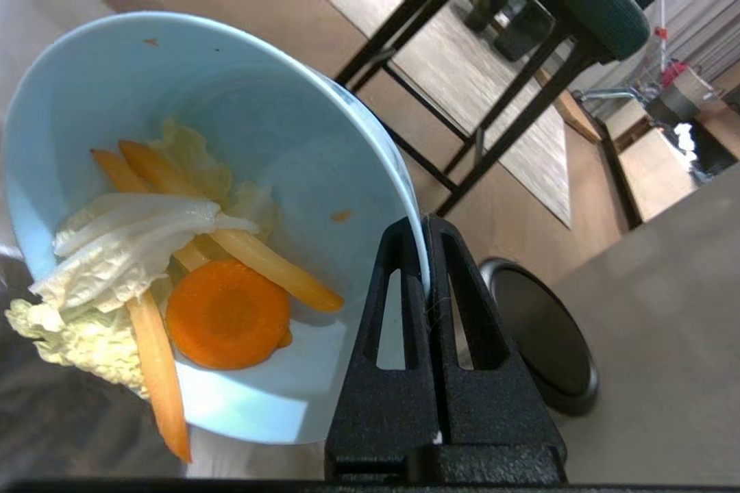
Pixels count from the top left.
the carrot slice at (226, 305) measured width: 4.0 cm
